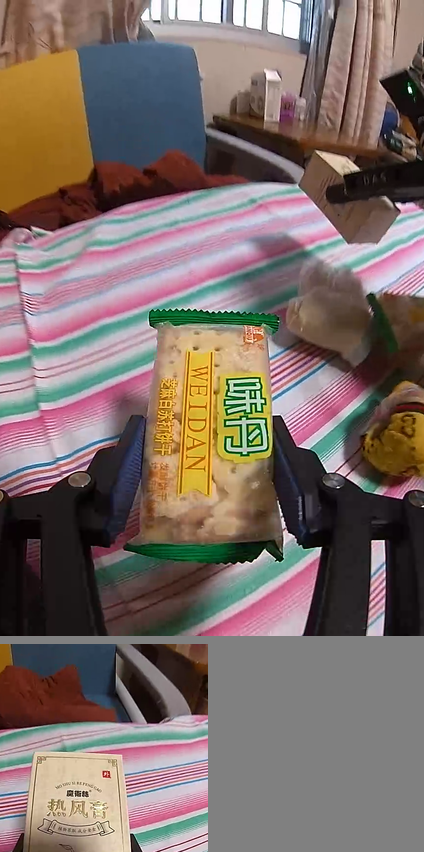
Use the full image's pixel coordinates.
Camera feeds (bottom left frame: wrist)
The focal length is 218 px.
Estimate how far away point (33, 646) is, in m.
0.639
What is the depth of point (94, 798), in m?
0.103
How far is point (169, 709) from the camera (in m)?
0.400
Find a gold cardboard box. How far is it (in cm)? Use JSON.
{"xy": [75, 841], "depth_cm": 9.5}
